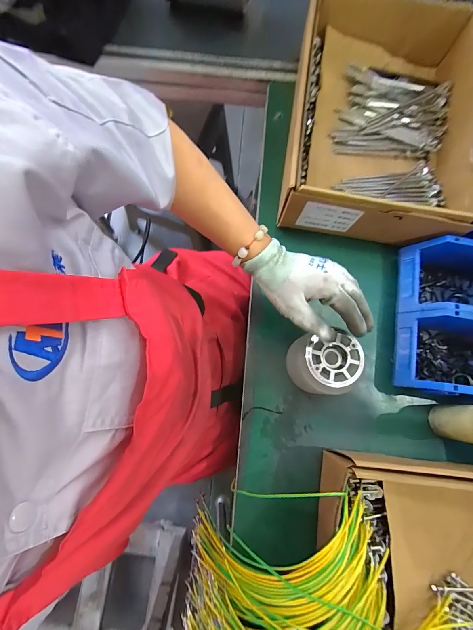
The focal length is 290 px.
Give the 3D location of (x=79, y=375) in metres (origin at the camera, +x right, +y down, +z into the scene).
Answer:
(-0.089, 0.035, 0.159)

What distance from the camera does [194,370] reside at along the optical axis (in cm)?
31.3

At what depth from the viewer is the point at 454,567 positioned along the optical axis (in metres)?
0.36

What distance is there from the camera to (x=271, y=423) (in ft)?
1.39

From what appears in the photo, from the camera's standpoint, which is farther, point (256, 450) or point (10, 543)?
point (256, 450)

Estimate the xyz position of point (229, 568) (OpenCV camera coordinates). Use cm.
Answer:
(-1.0, 32.4, 35.7)

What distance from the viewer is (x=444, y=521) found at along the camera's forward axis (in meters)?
0.37

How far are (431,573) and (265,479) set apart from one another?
213 millimetres

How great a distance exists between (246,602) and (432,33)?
883mm

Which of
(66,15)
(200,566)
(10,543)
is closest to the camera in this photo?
(10,543)

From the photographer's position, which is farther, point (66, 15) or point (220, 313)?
point (66, 15)

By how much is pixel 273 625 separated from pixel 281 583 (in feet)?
0.14

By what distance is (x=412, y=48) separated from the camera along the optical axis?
551 mm

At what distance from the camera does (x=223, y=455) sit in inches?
19.01

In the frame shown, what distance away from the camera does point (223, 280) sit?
51.8 centimetres

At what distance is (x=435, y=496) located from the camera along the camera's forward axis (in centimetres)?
36.9

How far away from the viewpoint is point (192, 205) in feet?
1.08

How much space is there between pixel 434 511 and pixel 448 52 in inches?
28.59

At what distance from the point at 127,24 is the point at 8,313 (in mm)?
802

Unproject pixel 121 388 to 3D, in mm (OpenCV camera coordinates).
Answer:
(-75, 48, 183)

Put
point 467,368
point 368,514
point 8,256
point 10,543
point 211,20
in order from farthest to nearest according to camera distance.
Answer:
point 211,20
point 467,368
point 368,514
point 10,543
point 8,256

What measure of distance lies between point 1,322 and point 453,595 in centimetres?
52.7
